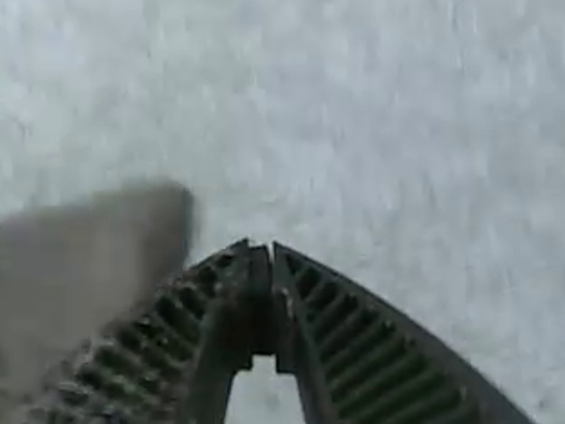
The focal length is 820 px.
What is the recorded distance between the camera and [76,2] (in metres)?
0.374

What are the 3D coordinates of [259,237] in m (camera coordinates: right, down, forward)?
(-0.009, 0.010, 0.323)

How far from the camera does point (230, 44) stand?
34.8 cm

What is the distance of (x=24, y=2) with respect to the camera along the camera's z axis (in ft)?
1.254

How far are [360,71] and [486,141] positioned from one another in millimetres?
59

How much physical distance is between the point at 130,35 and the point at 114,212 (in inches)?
3.24

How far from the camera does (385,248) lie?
308 mm

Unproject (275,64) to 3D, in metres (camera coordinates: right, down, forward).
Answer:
(-0.003, -0.062, 0.340)

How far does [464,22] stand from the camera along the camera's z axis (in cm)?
32.2

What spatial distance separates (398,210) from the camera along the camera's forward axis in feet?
1.019

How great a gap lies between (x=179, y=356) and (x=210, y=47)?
0.257 metres

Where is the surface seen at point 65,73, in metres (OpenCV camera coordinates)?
(-0.097, -0.062, 0.366)

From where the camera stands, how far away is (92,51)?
36.5cm

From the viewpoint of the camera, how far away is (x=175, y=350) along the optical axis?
110 millimetres

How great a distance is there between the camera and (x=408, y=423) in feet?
0.312

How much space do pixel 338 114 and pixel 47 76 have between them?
0.446ft

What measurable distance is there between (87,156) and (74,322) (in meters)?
0.071

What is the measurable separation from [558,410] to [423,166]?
3.81 inches
